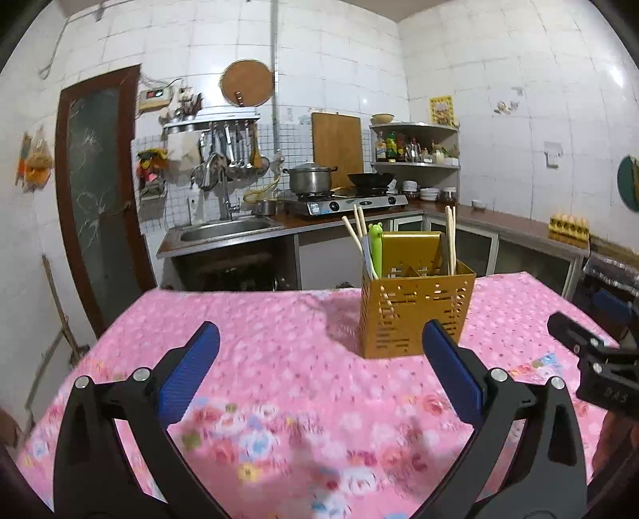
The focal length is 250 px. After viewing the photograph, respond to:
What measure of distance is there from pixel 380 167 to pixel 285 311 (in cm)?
181.5

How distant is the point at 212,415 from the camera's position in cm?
22.7

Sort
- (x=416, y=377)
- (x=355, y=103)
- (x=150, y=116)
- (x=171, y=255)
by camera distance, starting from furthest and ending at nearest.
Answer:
1. (x=355, y=103)
2. (x=150, y=116)
3. (x=171, y=255)
4. (x=416, y=377)

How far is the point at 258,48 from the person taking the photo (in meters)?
1.228

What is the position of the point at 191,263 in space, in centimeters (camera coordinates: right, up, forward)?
(-57.3, -3.9, 99.9)

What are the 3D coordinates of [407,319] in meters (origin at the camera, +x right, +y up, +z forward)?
(0.118, -0.086, 0.306)

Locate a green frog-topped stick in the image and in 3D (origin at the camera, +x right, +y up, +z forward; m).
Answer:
(376,250), at (0.080, 0.006, 0.343)

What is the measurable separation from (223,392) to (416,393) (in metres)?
0.246

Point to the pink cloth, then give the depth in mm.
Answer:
(280,351), 347 mm

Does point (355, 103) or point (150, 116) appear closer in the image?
point (150, 116)

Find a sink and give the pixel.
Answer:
(228, 230)

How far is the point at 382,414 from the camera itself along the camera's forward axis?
234 mm

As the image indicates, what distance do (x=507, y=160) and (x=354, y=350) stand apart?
184.3cm

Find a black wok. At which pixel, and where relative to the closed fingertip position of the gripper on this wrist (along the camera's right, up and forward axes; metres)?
[370,180], offset (0.318, 0.502, 1.352)

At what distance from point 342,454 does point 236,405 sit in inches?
5.47

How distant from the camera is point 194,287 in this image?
3.612 feet

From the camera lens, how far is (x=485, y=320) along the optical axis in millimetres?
378

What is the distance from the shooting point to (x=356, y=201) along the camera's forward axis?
4.360 feet

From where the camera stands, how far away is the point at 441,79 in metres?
1.555

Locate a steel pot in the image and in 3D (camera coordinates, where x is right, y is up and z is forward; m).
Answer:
[310, 178], at (-0.046, 0.418, 1.311)

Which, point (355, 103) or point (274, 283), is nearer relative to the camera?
point (274, 283)

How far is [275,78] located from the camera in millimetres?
1341
